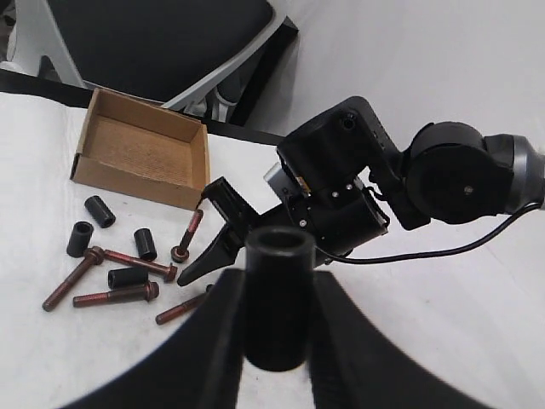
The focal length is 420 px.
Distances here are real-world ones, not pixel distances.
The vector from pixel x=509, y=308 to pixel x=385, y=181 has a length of 54 cm.
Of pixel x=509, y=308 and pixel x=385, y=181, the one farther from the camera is pixel x=509, y=308.
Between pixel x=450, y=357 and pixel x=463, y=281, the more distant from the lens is pixel x=463, y=281.
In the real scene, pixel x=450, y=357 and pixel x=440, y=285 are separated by 14 cm, point to point.
